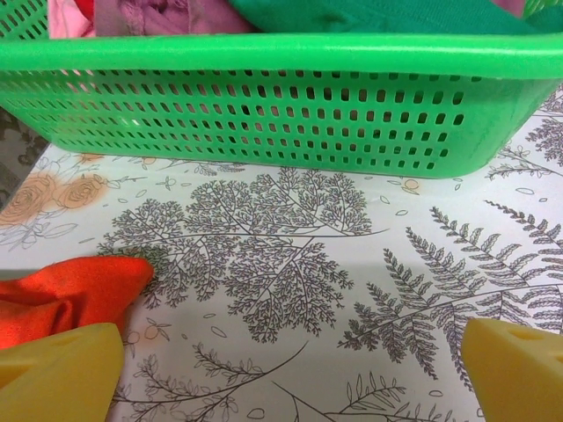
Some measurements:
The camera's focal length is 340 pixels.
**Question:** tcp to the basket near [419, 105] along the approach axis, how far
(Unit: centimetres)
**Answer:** 7.8 centimetres

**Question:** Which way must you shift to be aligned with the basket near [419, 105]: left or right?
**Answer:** right

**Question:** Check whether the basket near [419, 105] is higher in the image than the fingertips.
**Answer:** yes

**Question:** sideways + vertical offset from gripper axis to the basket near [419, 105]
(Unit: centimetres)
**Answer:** right 5.4 centimetres; up 4.9 centimetres

